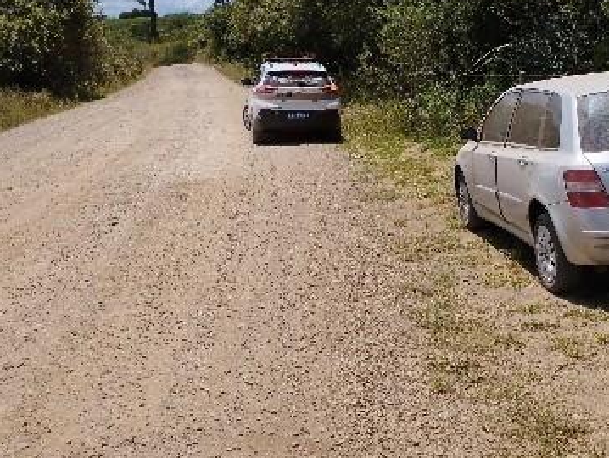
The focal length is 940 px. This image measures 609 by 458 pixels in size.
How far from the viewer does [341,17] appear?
2789 cm

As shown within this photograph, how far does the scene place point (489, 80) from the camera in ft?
51.6

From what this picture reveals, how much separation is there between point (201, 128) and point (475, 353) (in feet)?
56.3

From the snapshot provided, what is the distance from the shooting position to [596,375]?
5.36 m

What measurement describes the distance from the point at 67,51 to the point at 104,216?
2616 centimetres

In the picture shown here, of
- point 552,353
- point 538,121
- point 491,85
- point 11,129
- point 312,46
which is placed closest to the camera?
point 552,353

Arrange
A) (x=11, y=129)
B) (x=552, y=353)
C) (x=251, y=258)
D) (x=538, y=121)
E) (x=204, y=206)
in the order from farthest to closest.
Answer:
(x=11, y=129)
(x=204, y=206)
(x=251, y=258)
(x=538, y=121)
(x=552, y=353)

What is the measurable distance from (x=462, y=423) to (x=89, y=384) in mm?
2298

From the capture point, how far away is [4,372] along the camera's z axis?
6149mm

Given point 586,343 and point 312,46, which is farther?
point 312,46

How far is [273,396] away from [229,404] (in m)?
0.26

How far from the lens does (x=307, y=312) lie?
22.9 feet

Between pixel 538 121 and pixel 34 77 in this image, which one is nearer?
pixel 538 121

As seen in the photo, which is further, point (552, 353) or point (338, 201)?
point (338, 201)

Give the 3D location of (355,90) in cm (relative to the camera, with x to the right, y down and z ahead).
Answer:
(150, -406, 2731)

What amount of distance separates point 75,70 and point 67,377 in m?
32.4

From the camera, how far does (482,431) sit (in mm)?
4752

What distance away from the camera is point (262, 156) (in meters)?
16.3

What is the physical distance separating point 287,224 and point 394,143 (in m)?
6.86

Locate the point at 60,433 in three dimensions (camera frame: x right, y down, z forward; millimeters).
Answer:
(-1268, 1059, 5128)

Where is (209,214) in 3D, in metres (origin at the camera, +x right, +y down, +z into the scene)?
(-1.09, -0.18, 10.98)

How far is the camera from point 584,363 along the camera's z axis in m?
5.57

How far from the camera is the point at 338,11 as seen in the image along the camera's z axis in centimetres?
2792
